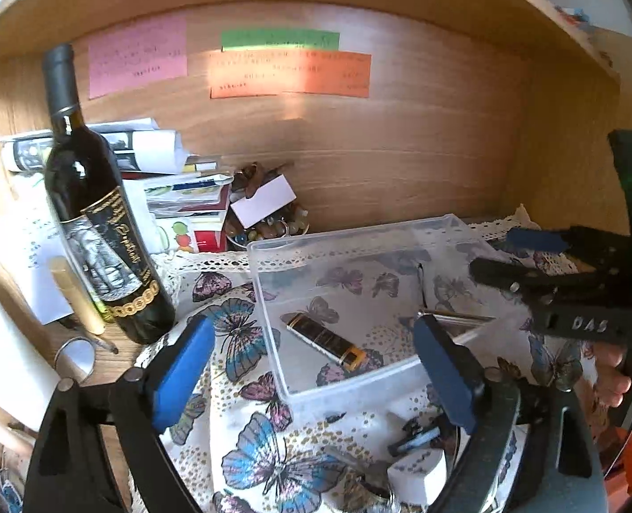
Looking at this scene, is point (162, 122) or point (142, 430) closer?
point (142, 430)

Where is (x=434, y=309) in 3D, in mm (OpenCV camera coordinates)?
(137, 63, 292)

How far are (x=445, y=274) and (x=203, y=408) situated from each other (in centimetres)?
32.5

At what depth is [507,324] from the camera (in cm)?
26.7

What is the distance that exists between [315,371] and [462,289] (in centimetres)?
21.8

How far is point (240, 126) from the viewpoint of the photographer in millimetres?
315

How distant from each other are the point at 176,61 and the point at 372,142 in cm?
29.4

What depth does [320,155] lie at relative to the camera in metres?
0.365

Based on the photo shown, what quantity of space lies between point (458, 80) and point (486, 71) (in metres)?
0.069

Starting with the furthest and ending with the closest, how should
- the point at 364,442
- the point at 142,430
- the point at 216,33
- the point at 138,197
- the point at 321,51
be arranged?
the point at 321,51 → the point at 216,33 → the point at 138,197 → the point at 364,442 → the point at 142,430

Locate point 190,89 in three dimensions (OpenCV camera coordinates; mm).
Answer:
(-157, -206, 266)

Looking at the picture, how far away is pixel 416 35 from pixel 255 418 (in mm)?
487

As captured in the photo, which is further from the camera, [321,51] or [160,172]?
[321,51]

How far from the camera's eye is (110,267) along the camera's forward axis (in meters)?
0.180

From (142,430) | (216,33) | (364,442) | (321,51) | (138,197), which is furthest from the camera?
(321,51)

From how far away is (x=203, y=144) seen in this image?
0.317 metres

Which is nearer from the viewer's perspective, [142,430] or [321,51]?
[142,430]

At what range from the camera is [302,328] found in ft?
0.842

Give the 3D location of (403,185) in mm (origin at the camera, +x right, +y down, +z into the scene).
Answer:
(144, -115, 423)

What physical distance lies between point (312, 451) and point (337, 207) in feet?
1.117

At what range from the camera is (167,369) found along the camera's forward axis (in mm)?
77

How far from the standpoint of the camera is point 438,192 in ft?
1.466

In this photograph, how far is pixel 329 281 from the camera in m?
0.327
